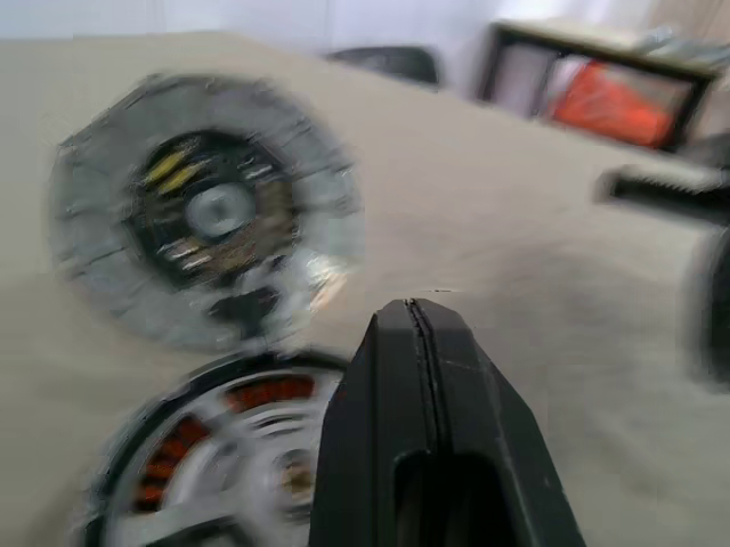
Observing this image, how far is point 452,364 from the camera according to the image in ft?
0.229

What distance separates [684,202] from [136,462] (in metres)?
0.221

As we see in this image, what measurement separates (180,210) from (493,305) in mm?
155

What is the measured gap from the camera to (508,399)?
0.226ft

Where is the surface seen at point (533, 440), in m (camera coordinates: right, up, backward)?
(0.024, -0.024, -0.064)

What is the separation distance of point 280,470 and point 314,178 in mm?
90

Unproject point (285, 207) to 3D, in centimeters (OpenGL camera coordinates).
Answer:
(-2.6, 2.2, -14.7)

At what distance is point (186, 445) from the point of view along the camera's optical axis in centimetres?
11.7

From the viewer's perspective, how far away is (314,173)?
0.149 meters

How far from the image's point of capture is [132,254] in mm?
131

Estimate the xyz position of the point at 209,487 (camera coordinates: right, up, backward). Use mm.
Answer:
(-39, -53, -110)

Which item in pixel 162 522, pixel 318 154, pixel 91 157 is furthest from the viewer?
pixel 318 154

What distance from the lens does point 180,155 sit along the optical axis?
136 mm

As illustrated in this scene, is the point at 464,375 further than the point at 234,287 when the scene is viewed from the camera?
No

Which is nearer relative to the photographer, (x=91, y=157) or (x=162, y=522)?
(x=162, y=522)

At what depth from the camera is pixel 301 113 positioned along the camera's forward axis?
5.81 inches

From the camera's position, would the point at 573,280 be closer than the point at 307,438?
No

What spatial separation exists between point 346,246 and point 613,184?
0.126 meters

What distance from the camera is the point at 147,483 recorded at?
0.359ft

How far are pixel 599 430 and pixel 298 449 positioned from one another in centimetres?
12.3

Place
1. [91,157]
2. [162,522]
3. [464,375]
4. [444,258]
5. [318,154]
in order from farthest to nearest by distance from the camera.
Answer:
[444,258]
[318,154]
[91,157]
[162,522]
[464,375]

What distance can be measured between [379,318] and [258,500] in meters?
0.060

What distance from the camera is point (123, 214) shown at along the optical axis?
0.427 ft
